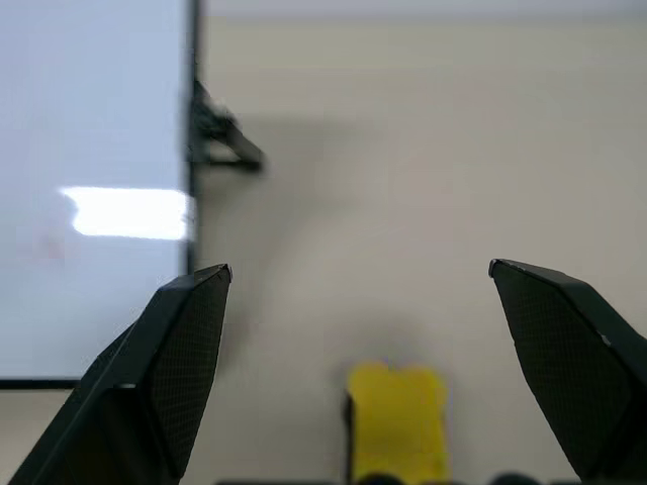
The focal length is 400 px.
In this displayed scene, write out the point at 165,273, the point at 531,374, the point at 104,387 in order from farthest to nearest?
the point at 165,273, the point at 531,374, the point at 104,387

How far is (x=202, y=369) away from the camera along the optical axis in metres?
0.081

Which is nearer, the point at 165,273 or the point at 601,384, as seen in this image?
the point at 601,384

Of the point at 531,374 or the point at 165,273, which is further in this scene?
the point at 165,273

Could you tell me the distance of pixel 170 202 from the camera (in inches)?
6.48

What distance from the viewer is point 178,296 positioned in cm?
7.4

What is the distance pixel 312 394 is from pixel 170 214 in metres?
0.095

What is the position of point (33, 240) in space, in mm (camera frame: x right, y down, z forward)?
(-117, -1, 162)

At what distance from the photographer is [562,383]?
0.243 ft

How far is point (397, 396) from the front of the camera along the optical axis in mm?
147

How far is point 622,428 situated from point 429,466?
89mm

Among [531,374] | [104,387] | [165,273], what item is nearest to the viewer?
[104,387]

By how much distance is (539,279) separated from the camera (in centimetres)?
8.2

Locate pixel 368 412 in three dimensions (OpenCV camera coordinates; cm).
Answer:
(1.8, 6.2, 14.5)

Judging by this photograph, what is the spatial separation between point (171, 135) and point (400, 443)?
0.149m

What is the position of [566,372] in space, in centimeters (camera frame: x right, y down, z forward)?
(4.6, 2.4, 7.3)

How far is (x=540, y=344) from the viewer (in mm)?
82

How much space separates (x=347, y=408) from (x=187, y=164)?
121 millimetres

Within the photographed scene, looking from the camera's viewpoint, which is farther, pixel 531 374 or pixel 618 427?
pixel 531 374

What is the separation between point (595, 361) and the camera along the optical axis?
6.6 centimetres

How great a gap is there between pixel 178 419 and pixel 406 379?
0.332 ft

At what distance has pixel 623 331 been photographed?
0.214ft

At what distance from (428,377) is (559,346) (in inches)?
3.12
